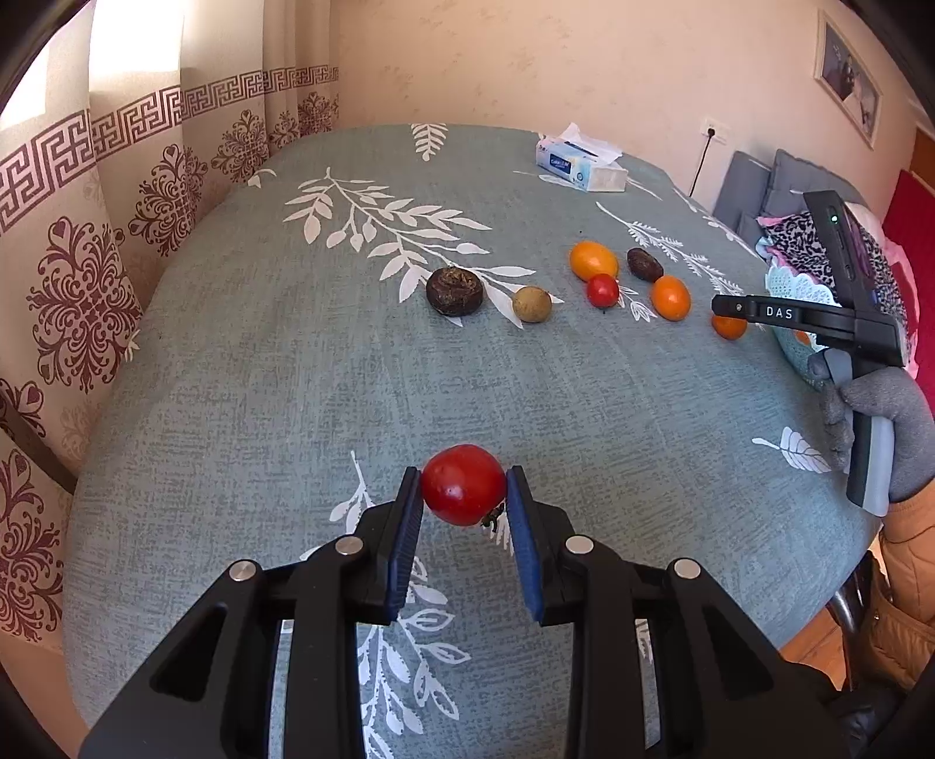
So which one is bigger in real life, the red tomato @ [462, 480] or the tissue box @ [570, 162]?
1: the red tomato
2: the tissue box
2
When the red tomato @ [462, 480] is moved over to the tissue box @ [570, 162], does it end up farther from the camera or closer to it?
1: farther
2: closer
1
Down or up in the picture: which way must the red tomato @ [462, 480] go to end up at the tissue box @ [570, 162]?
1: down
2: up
2
